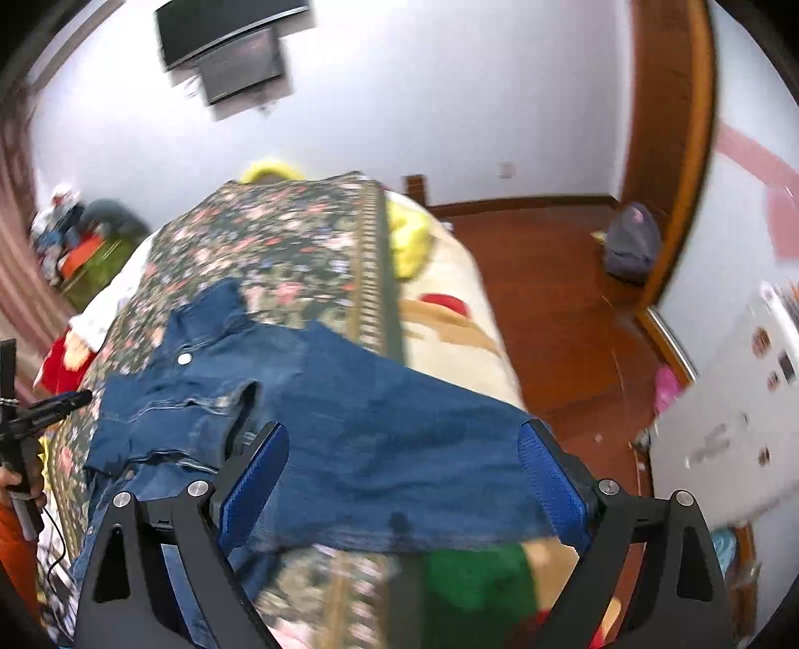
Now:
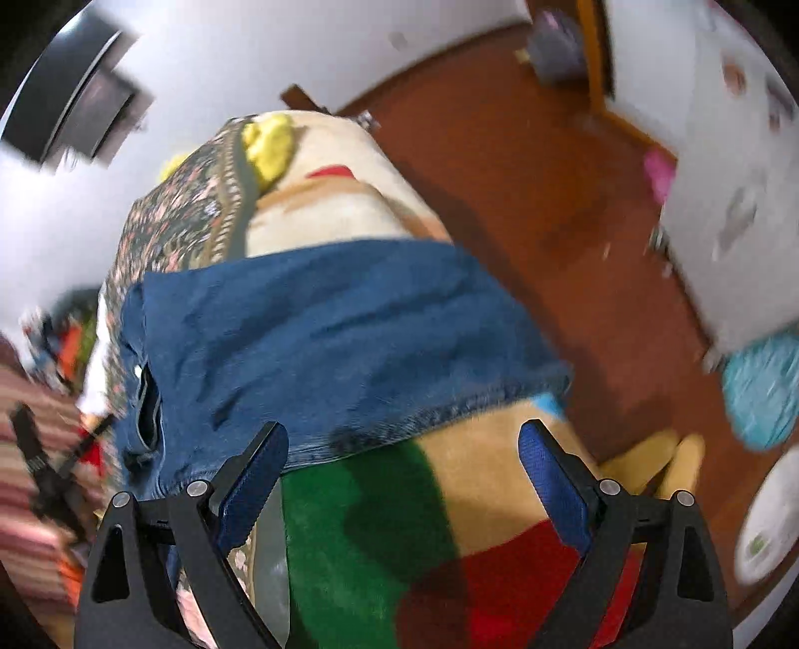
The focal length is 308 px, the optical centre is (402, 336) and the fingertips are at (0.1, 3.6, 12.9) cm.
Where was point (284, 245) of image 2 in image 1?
[447, 377]
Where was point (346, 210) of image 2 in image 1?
[489, 368]
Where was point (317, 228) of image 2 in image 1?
[469, 373]
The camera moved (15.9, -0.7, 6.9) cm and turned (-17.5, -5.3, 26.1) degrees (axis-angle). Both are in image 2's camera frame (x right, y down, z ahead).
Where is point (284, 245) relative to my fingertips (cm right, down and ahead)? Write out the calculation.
Match in image 1: (447, 377)
Lens distortion: small
With the camera's turn undone = (447, 377) rotated by (17.5, 5.3, -26.1) degrees = (469, 254)
Shift in x = 469 - 284 = 185 px
Pixels from centre = 469 - 402 = 67 px
Depth = (focal length · move right - pixels from centre · move ahead) / shift = (308 · 15.9 - 67 · 6.9) / 185 = (4897.2 - 462.3) / 185 = 4434.9 / 185 = 24.0 cm
Right of the camera ≈ -10.0 cm
Down from the camera ≈ -7.7 cm
From the fingertips = (right, down, depth) - fingertips = (-10.0, -7.7, 24.0) - (0.1, 3.6, 12.9) = (-10.1, -11.3, 11.1) cm
Would closing now pinch that exact spot? no
